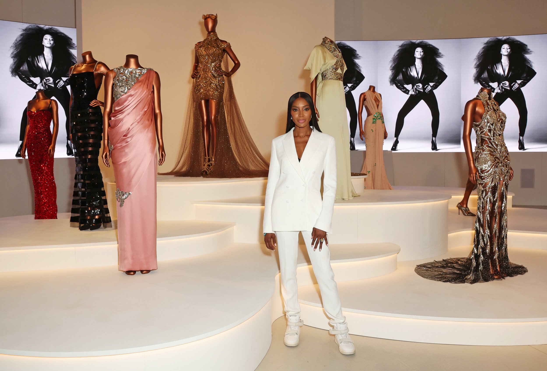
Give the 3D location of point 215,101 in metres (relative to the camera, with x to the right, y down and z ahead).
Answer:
(-0.76, -1.10, 5.33)

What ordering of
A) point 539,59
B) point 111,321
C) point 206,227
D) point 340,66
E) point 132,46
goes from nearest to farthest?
1. point 111,321
2. point 206,227
3. point 340,66
4. point 132,46
5. point 539,59

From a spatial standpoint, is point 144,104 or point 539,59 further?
point 539,59

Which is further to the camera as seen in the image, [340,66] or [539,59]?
[539,59]

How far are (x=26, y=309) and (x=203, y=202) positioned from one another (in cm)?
226

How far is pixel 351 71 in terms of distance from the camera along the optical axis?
27.3ft

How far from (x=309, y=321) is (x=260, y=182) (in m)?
2.30

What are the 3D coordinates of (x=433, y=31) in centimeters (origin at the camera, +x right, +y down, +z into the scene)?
(319, -307, 813)

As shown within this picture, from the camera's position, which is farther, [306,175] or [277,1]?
[277,1]

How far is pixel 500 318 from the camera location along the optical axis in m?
2.62

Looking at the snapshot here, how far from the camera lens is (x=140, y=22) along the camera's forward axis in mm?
6652

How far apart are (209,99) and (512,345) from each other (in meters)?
4.21

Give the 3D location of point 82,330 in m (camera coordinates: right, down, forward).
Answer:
(-0.98, 0.75, 2.09)

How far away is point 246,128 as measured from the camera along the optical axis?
5617 millimetres

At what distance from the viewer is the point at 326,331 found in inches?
114

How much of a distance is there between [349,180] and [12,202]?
574cm

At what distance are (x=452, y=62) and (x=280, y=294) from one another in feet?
22.9

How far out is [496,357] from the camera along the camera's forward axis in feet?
8.16

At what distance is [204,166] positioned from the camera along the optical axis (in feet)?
17.7

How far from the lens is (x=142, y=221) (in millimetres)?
3010

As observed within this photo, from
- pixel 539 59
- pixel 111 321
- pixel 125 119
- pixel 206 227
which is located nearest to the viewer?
pixel 111 321

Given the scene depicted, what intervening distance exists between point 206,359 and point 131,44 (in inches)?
233

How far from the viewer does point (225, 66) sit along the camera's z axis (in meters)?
5.68
